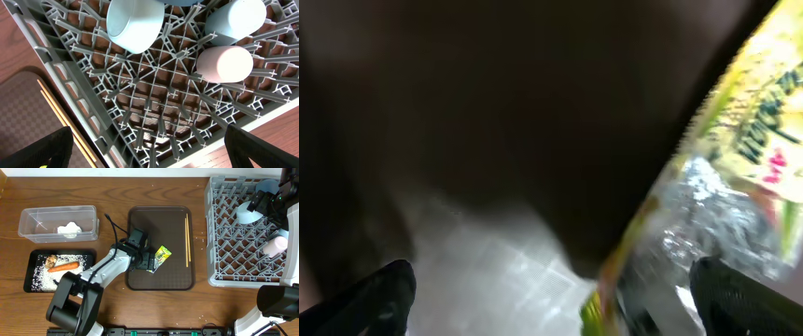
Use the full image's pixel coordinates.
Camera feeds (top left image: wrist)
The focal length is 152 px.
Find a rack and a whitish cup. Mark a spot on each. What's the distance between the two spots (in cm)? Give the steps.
Rack: at (154, 112), depth ≈ 35.6 cm
Whitish cup: at (224, 65), depth ≈ 23.9 cm
Difference in the image plane ≈ 14.4 cm
Depth difference = 35.6 - 23.9 = 11.7 cm
Straight-line distance = sqrt(difference in the image plane^2 + depth difference^2) = sqrt(14.4^2 + 11.7^2) = 18.6 cm
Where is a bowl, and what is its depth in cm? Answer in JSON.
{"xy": [135, 25], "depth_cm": 22.9}
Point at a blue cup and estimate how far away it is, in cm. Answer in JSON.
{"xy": [236, 19], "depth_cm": 23.3}
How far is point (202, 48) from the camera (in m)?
0.325
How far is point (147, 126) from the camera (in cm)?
36.0
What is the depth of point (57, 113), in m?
0.358
